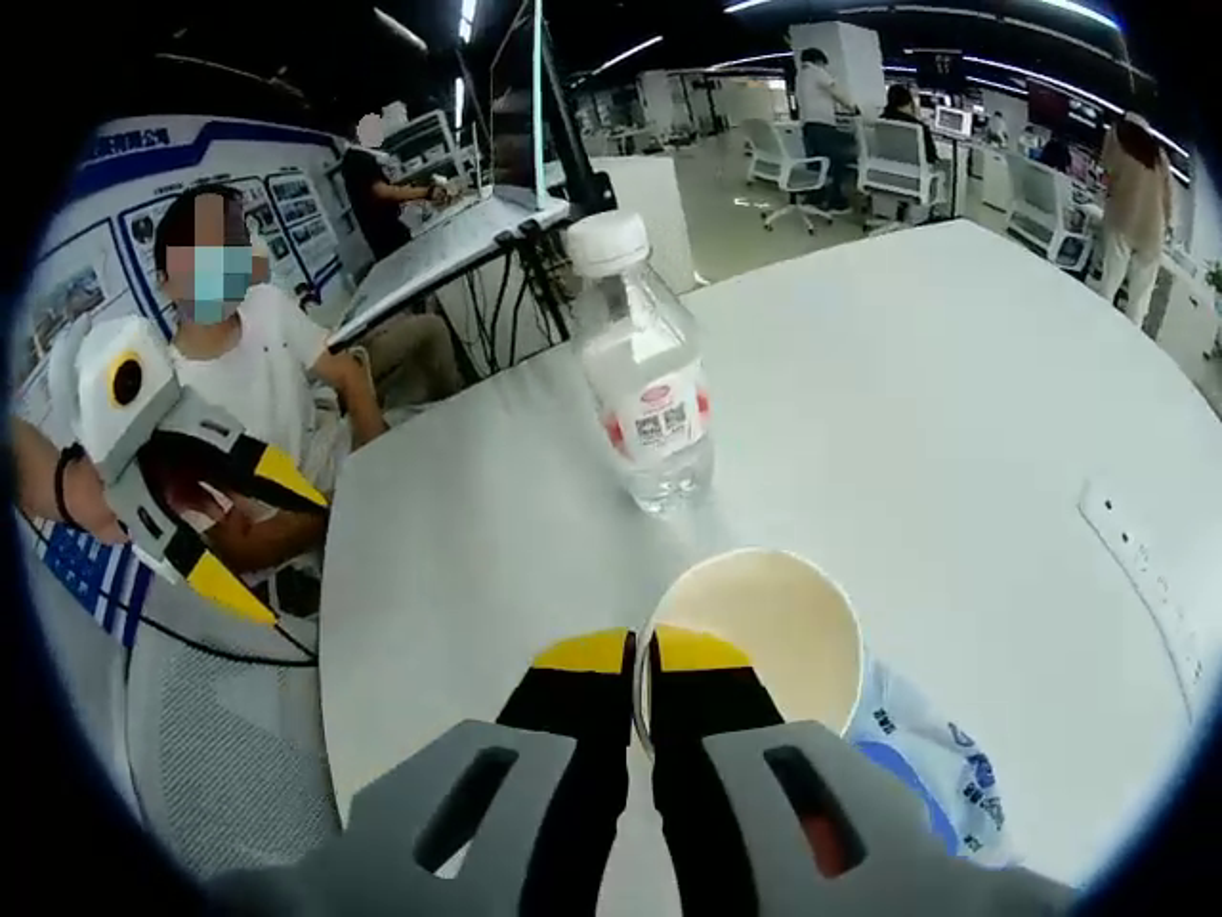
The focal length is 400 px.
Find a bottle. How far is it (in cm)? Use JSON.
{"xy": [640, 392], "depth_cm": 17.0}
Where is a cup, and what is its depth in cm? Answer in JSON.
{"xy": [766, 621], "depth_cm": 11.2}
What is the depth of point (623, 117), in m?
3.878
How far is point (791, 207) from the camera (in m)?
2.434
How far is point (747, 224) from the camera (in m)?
2.564
